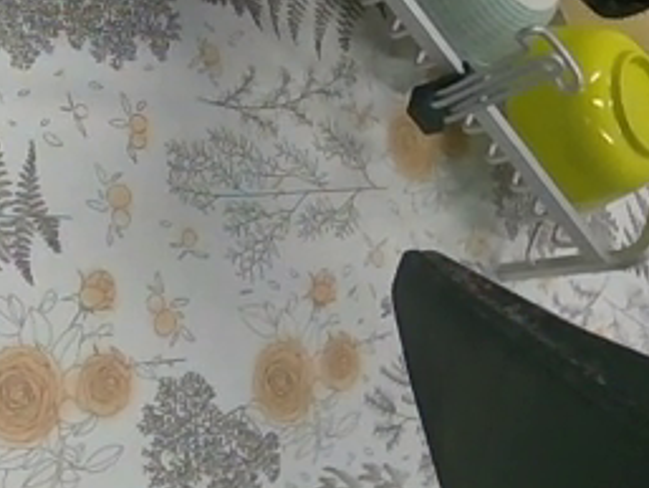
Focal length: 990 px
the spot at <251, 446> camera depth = 47.7 cm.
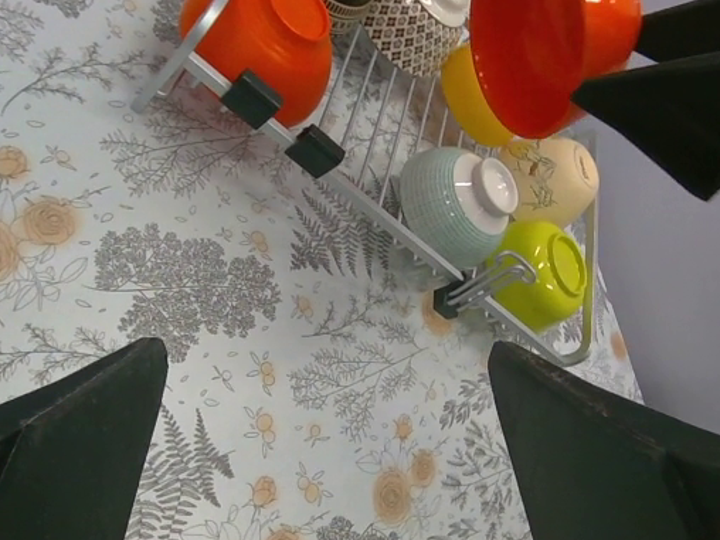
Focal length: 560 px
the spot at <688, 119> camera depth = 25.7 cm.
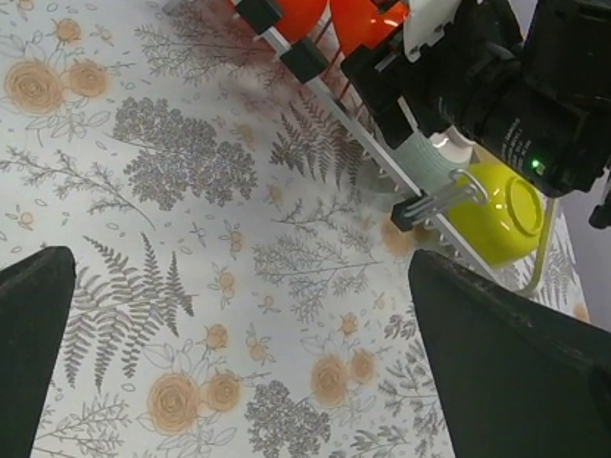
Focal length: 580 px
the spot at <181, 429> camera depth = 39.7 cm.
